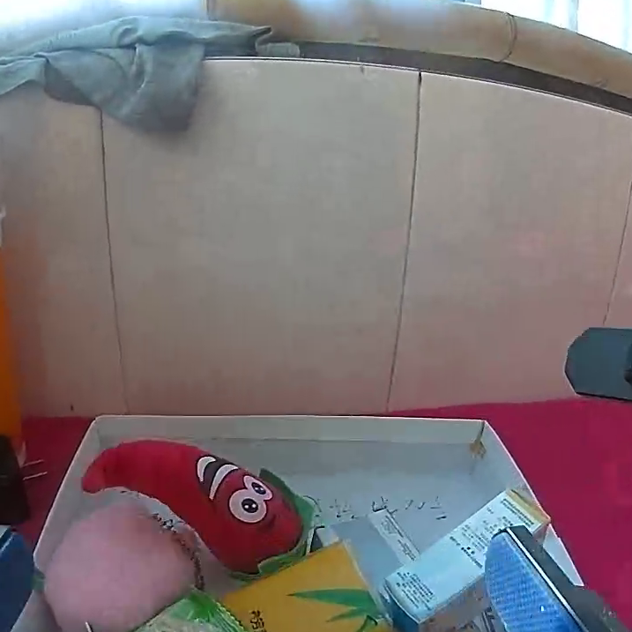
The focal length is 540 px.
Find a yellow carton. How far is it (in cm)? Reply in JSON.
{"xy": [309, 619], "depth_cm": 19.8}
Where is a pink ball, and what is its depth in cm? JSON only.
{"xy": [115, 579], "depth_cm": 22.0}
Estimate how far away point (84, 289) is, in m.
0.34
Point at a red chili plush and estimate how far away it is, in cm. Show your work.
Location: (212, 491)
Edges: (112, 447), (296, 548)
Size in pixels = √((296 − 112)² + (548 − 447)²) = 210 px
True size ≈ 9.8 cm
Distance = focal length × true size / size in pixels = 540 × 9.8 / 210 = 25.2 cm
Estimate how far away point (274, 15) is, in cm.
29.8
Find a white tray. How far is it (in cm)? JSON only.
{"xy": [292, 425], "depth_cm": 33.1}
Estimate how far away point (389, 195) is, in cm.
33.5
